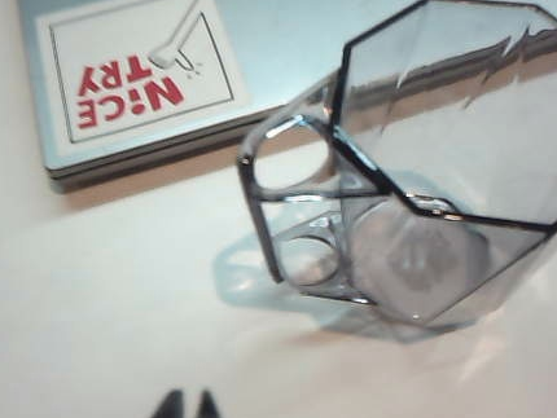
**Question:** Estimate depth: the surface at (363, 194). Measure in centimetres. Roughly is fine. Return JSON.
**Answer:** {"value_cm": 15}

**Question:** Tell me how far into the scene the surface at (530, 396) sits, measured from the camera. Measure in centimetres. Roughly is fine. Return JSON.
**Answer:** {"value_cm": 22}

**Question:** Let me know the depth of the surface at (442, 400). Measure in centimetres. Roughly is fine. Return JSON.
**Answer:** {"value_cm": 22}

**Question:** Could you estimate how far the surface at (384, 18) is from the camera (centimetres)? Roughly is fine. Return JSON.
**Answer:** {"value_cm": 28}

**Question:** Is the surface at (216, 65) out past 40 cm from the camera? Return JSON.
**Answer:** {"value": false}

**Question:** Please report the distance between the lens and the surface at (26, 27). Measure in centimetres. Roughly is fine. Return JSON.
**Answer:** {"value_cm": 29}

